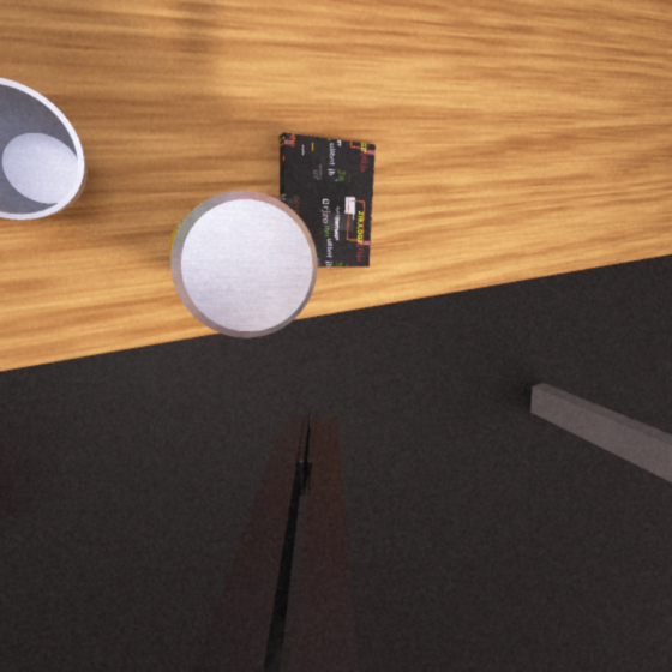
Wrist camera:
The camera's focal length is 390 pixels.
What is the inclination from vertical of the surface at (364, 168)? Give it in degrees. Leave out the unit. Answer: 90
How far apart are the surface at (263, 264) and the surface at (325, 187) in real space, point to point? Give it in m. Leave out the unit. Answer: 0.139
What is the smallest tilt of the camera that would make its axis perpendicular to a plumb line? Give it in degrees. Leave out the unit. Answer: 63
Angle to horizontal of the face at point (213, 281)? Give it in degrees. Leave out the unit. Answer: 0
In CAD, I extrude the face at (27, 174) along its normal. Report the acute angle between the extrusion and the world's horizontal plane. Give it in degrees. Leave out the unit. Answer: 90
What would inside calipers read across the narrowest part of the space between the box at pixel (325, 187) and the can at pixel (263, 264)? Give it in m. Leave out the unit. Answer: 0.012
